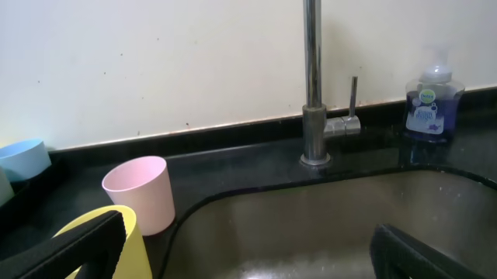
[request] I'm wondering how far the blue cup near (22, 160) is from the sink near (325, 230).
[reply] ~52.4 cm
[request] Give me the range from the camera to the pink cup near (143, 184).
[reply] ~29.0 cm
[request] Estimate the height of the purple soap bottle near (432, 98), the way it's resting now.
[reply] ~12.2 cm
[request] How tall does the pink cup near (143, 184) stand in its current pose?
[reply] ~8.3 cm
